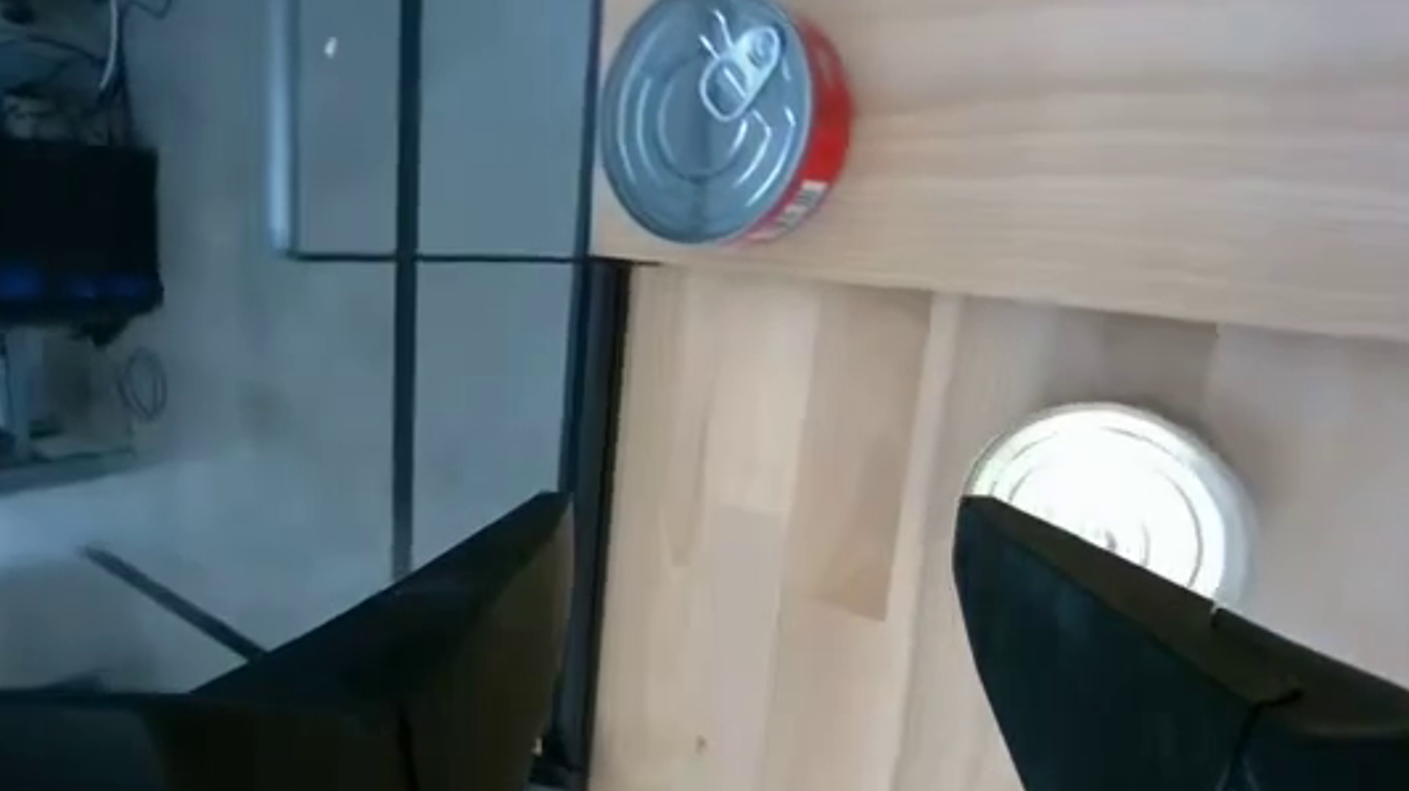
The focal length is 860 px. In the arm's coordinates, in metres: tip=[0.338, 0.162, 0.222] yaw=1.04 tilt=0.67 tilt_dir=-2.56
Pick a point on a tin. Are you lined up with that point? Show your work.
Tin: at (1108, 493)
Going straight down, the gripper lands at: (1077, 420)
Gap right in the image ≈ 0.009 m
Gap up in the image ≈ -0.021 m
Image right, in the arm's axes = (cos(yaw), sin(yaw)) = (cos(1.04), sin(1.04)) = (0.506, 0.862)
Image up, in the arm's axes = (-sin(yaw), cos(yaw)) = (-0.862, 0.506)
Move = gap right · image right + gap up · image up = 0.009 · (0.506, 0.862) + (-0.021) · (-0.862, 0.506) = (0.023, -0.003) m
Target = tip + move = (0.338, 0.162) + (0.023, -0.003) = (0.361, 0.159) m
Distance to move = √(0.023² + (-0.003)²) = 0.023 m
Lined up (within 0.02 m)? 0.023 ≥ 0.02, so no
